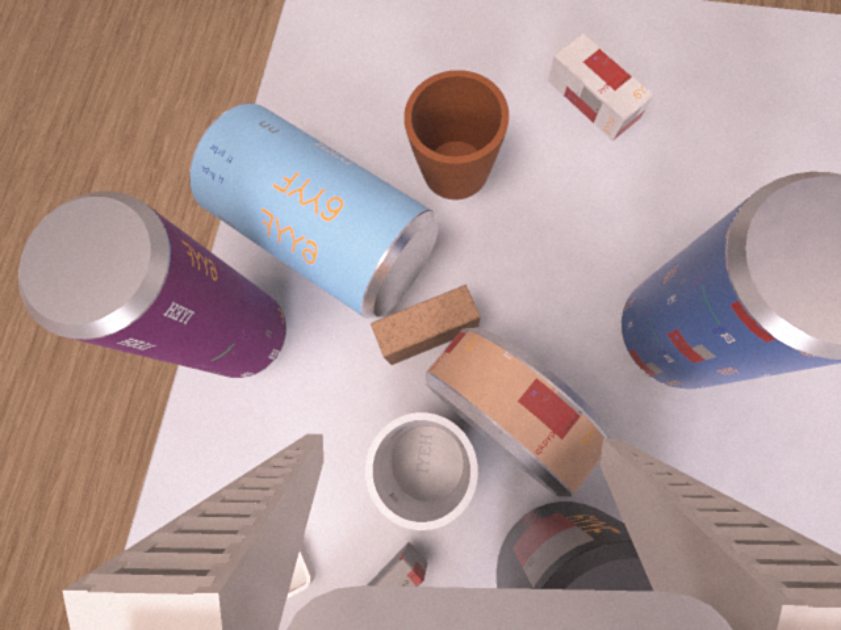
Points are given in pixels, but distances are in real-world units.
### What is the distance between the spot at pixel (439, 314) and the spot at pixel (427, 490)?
9.2cm

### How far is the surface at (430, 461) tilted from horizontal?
0°

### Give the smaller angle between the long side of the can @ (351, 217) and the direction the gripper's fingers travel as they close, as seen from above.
34°

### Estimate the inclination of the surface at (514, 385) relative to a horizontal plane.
12°

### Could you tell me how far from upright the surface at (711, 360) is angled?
0°

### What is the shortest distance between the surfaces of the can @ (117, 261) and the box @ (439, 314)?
5.3cm

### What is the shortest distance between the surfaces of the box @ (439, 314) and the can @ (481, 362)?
0.5cm

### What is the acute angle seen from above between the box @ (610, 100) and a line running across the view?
50°

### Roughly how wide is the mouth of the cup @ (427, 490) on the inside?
4.2cm

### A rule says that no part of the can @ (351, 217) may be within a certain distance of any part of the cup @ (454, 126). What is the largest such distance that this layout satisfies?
1.9cm

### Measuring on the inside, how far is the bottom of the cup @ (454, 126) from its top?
5.2cm

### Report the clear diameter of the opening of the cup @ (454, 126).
4.6cm

